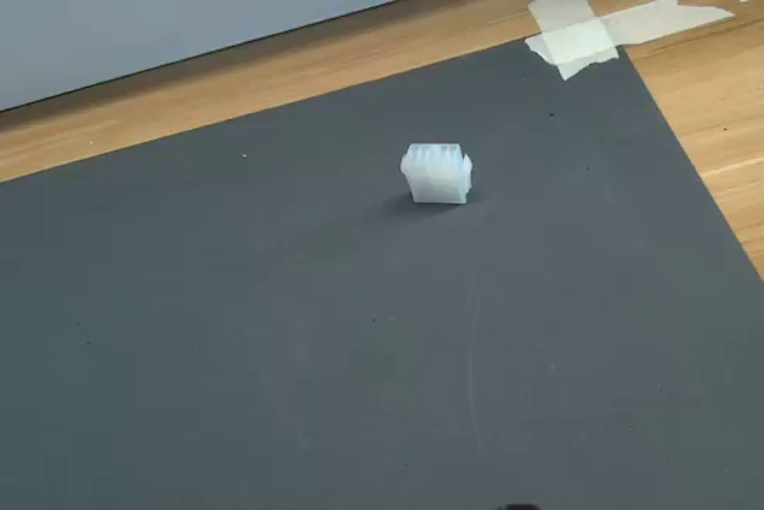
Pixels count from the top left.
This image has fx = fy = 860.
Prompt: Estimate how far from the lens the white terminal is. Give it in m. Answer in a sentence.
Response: It's roughly 0.367 m from the lens.

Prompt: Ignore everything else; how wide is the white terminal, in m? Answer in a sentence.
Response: It measures about 0.031 m.

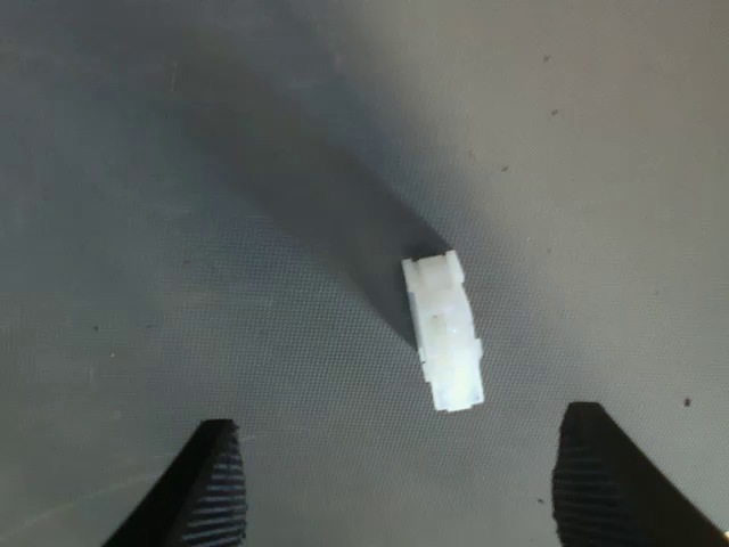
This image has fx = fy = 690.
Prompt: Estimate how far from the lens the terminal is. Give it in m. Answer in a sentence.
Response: It's roughly 0.127 m from the lens.

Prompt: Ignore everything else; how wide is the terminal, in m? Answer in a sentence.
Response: It measures about 0.011 m.

